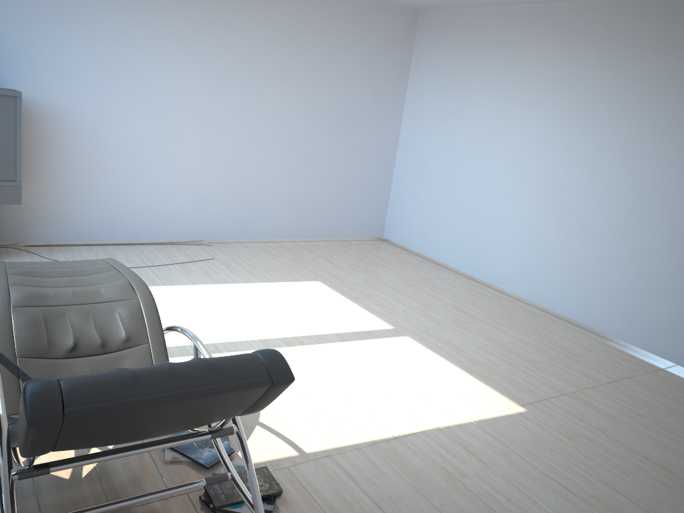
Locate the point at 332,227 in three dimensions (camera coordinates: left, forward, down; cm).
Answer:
(12, 754, -37)

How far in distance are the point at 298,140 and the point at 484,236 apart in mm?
2397

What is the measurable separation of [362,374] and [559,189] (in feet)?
9.91

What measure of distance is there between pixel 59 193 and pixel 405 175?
4057 mm

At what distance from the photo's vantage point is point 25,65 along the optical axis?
5.21 m

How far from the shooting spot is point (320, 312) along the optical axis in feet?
16.5

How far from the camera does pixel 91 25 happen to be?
17.7ft

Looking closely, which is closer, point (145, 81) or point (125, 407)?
point (125, 407)

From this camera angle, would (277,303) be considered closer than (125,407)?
No

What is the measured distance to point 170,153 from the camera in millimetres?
6138

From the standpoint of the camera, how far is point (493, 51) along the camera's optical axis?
20.9ft

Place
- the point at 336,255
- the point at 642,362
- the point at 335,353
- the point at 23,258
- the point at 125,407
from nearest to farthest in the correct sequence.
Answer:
the point at 125,407, the point at 335,353, the point at 642,362, the point at 23,258, the point at 336,255

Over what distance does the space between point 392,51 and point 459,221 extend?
227 centimetres

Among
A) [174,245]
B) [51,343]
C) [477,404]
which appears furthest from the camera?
[174,245]

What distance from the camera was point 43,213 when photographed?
564 centimetres

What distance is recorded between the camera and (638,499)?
9.93 ft

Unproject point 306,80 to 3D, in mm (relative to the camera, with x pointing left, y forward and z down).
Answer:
(407, 6744, -2004)

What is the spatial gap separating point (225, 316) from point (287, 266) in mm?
1644

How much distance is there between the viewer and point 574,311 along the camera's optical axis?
18.6ft

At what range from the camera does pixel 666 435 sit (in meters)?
3.74

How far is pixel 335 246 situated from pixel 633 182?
3440mm

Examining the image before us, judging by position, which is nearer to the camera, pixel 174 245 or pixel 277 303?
pixel 277 303

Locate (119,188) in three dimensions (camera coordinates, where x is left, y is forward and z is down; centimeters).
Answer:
(223, 596, -68)
